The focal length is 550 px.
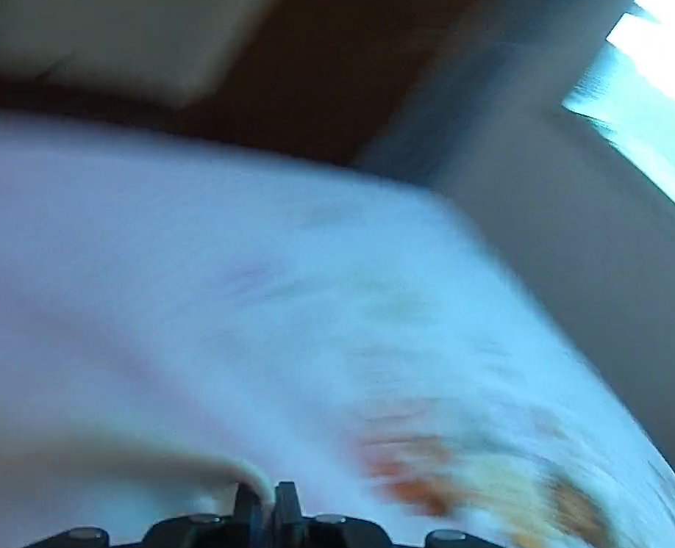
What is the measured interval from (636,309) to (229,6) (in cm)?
192.7

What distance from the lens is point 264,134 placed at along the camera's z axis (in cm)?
215.3

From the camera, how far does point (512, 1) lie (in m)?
1.582

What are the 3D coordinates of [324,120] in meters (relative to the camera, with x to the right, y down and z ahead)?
(-0.038, -0.581, 2.020)

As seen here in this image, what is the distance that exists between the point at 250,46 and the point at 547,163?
1.295m

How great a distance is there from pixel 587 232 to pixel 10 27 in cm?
202.2

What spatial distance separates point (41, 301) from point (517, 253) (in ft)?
5.496

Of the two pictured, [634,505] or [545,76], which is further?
[545,76]

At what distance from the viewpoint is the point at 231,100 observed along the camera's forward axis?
2.232m

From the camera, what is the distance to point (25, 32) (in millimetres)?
1561

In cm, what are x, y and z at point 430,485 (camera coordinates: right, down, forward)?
(6.3, 13.3, 33.2)

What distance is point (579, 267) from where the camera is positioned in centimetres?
165.7

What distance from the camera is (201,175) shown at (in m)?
0.479

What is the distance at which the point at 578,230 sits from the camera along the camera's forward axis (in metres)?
1.661

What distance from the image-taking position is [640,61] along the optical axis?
1658mm

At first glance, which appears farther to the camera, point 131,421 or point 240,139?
point 240,139

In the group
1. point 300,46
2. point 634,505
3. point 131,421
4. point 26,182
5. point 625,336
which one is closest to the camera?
point 131,421

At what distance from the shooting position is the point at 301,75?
2.074 meters

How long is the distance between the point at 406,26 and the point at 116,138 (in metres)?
1.700

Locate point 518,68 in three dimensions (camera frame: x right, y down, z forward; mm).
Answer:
(606, -693, 1666)

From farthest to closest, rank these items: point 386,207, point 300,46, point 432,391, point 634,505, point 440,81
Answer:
1. point 300,46
2. point 440,81
3. point 386,207
4. point 634,505
5. point 432,391

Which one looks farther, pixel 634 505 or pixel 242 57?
pixel 242 57

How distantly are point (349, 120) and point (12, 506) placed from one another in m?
1.923
